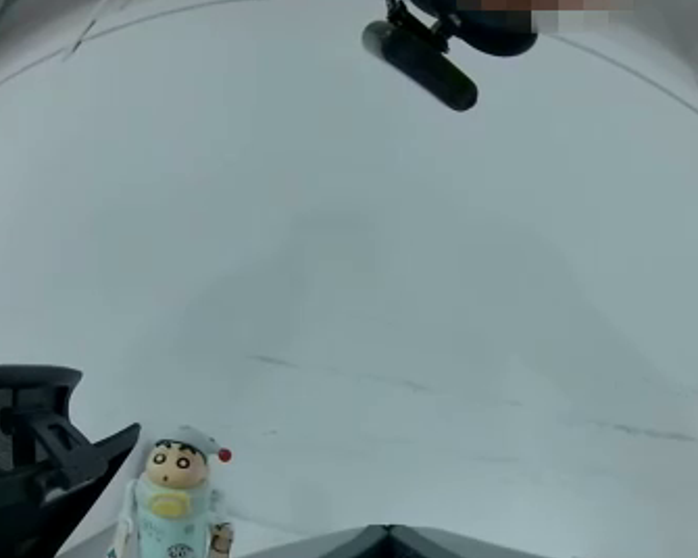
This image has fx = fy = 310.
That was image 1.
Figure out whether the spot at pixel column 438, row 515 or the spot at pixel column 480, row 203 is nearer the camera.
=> spot at pixel column 438, row 515
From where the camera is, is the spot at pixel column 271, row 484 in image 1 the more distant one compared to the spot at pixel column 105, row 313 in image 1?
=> No
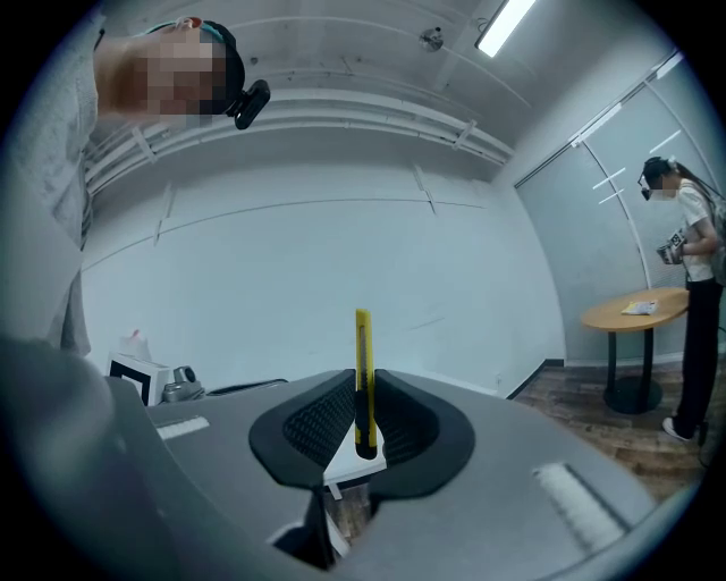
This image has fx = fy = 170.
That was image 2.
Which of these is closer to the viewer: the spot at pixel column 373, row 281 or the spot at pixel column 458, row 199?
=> spot at pixel column 373, row 281
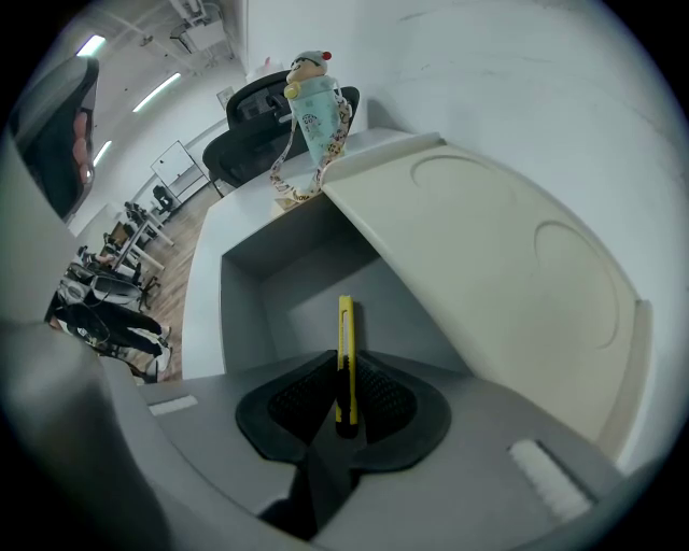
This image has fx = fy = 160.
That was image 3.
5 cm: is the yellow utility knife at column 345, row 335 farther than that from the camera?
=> Yes
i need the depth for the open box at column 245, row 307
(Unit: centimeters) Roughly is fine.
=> 12
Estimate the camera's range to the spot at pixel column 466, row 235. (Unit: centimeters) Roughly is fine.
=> 7
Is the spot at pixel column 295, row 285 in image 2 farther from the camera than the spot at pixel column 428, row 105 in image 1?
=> Yes
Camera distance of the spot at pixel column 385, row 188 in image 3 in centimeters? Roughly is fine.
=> 10
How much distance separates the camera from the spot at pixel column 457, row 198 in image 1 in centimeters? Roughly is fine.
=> 58
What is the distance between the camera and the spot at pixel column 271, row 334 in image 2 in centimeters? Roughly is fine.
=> 92
